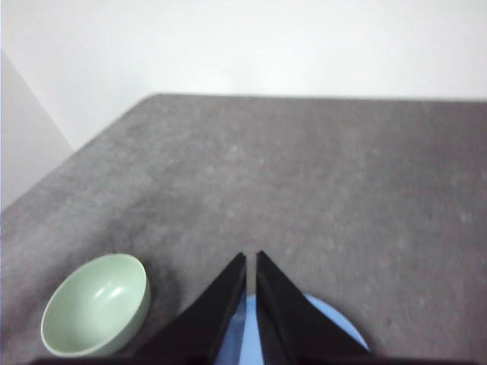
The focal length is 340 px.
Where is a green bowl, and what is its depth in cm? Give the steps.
Position in the image: (96, 316)
Edges: (44, 309), (149, 301)
Span in pixels = √((149 - 44)² + (309 - 301)²) = 105 px
Actual span ≈ 13.9 cm
Distance = focal length × actual span / span in pixels = 340 × 13.9 / 105 = 45.0 cm
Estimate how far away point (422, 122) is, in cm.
64.0
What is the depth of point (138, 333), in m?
0.467
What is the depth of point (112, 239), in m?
0.617
